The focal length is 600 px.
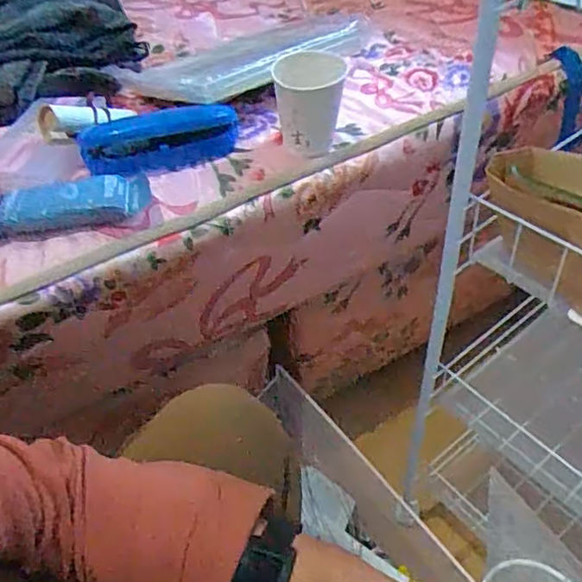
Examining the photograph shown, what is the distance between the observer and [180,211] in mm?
564

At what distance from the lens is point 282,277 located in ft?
2.09

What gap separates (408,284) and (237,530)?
0.52 metres

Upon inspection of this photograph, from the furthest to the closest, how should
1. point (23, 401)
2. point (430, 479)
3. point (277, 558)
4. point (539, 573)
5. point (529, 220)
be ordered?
point (430, 479), point (23, 401), point (529, 220), point (277, 558), point (539, 573)

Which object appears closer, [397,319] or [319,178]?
[319,178]

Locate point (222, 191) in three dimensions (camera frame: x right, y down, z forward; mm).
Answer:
(-67, -97, 583)

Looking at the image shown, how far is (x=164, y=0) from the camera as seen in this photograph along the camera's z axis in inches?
40.78

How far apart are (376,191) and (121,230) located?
274 mm

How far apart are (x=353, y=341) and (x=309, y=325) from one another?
0.320ft

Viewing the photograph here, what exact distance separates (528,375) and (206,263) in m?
0.40

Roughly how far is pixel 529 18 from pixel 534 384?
1.551 ft

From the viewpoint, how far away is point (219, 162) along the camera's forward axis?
604 mm

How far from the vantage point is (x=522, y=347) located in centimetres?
70.2

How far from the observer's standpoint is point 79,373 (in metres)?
0.58

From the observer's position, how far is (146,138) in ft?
1.95

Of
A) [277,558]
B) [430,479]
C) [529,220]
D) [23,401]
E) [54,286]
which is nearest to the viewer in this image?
[277,558]

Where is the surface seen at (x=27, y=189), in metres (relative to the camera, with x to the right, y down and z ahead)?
(-0.242, -0.093, 0.551)

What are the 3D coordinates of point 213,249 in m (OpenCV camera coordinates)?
(-0.073, -0.039, 0.568)

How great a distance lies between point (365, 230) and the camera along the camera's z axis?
67.0 centimetres

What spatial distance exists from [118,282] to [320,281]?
23.5 centimetres

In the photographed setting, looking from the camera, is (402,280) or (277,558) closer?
(277,558)

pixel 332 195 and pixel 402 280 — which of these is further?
pixel 402 280

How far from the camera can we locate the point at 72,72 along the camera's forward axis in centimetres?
73.4
